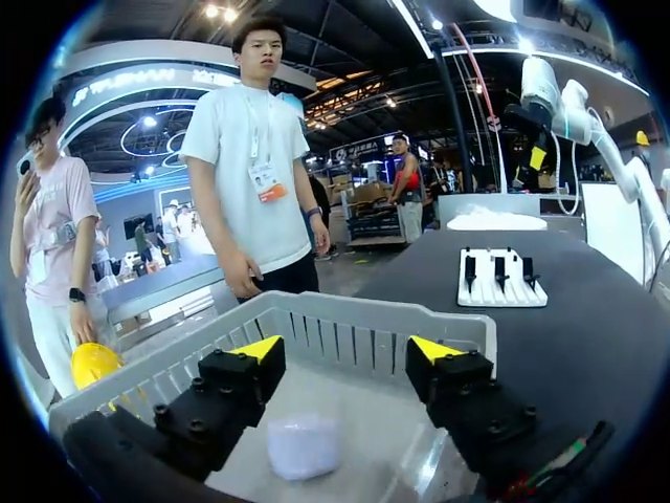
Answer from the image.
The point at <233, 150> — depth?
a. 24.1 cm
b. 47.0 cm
b
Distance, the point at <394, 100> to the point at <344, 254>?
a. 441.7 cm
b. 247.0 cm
a
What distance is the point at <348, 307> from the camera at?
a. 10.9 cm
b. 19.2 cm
b
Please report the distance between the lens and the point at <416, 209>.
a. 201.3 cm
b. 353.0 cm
a
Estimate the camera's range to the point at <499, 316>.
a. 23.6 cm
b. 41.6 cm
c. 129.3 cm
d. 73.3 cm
a
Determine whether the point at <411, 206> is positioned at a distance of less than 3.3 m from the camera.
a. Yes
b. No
a
